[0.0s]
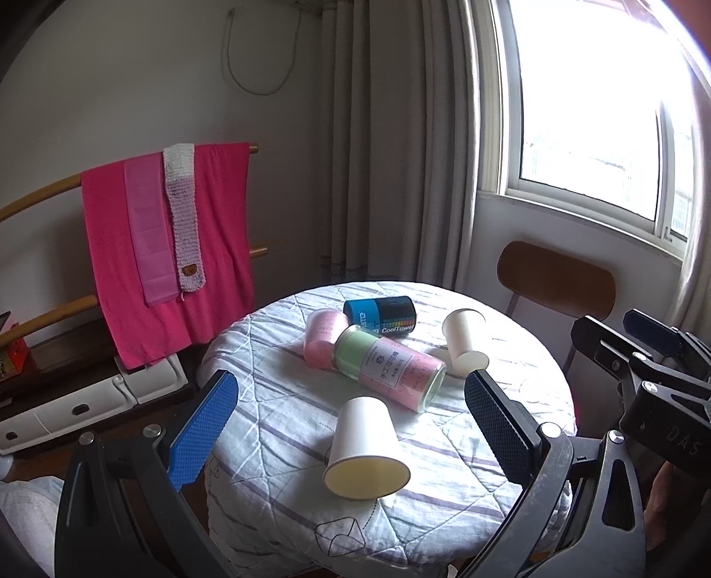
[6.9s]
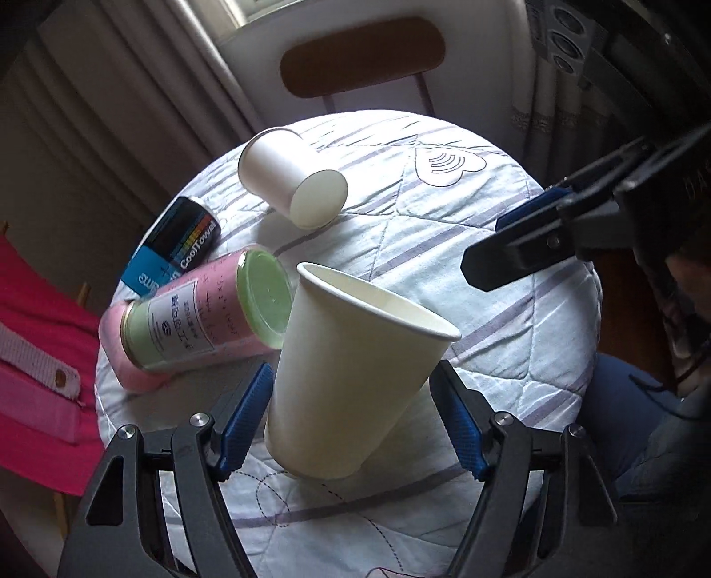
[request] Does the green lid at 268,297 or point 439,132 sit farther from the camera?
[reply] point 439,132
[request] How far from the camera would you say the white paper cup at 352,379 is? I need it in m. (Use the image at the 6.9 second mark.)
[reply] 0.087
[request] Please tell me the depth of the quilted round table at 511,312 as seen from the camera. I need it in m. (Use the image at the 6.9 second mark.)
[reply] 0.136
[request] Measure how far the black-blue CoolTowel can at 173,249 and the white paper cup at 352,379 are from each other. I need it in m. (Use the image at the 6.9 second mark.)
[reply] 0.215
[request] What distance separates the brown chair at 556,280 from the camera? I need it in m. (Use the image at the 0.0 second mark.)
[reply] 0.689
